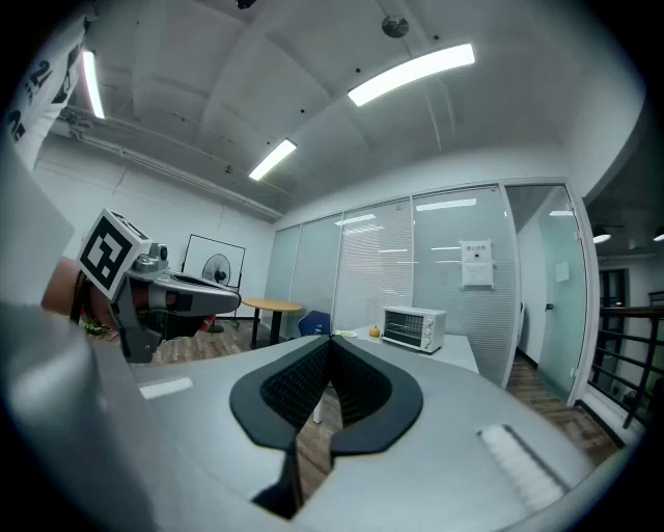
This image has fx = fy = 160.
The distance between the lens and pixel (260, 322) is 3.428 meters.
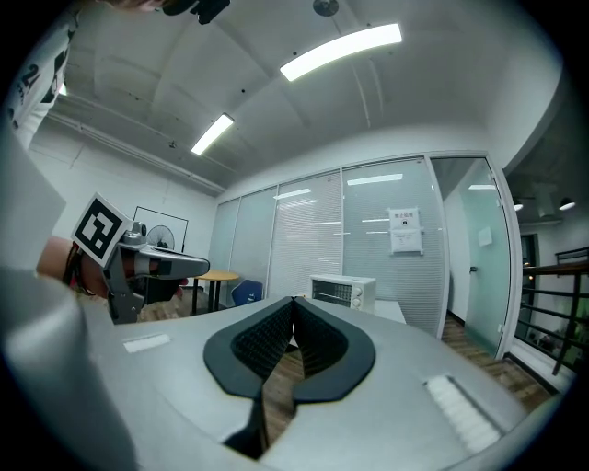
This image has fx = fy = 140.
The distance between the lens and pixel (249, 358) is 0.058 meters.
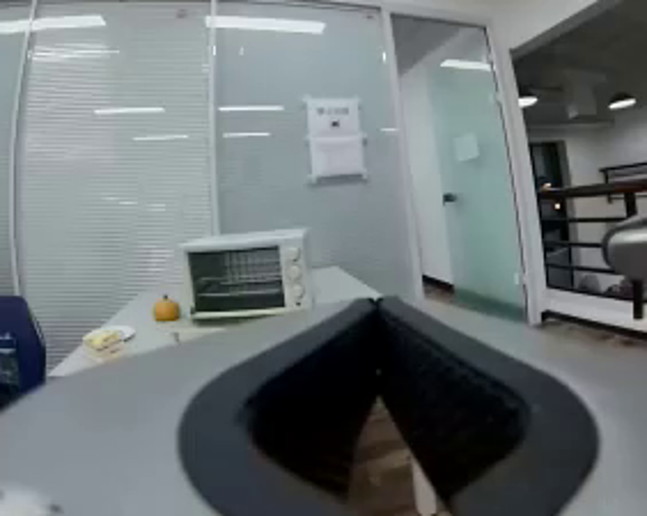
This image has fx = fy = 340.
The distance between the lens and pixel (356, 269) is 1.958 meters.
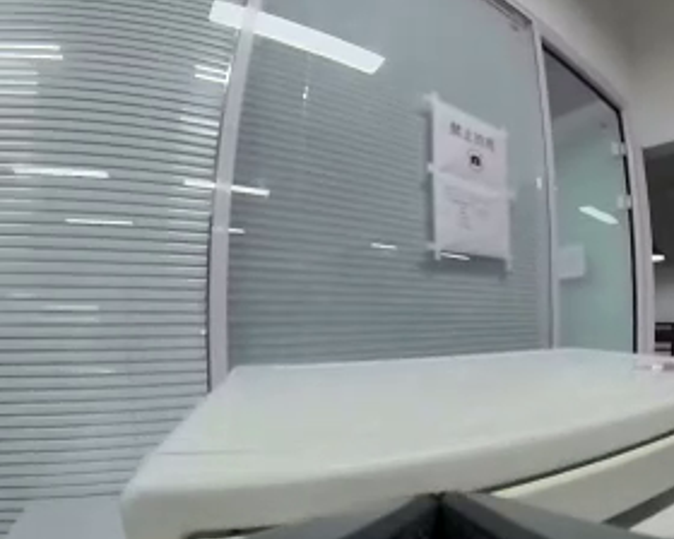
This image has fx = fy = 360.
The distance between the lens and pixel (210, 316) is 0.691 meters.
